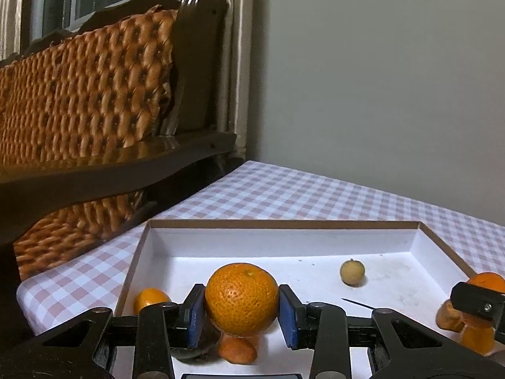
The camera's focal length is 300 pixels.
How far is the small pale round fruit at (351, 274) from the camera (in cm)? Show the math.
Physical span: about 2.6 cm
Endpoints: (350, 285), (354, 259)
Span in pixels = sqrt((354 - 350)^2 + (285 - 259)^2) = 26 px
Distance = focal length * physical span / span in pixels = 300 * 2.6 / 26 = 30.0 cm
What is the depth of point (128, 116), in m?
0.571
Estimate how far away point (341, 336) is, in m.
0.081
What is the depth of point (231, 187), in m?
0.526
